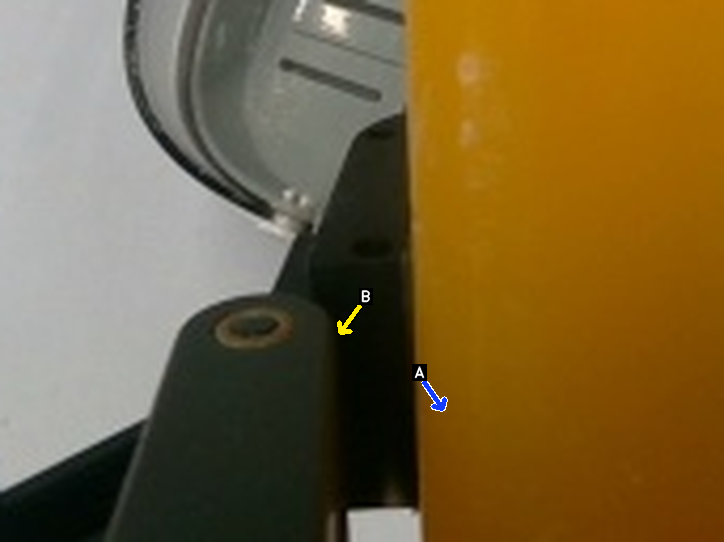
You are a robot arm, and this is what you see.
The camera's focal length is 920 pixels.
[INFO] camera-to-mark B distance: 9 cm
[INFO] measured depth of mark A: 8 cm
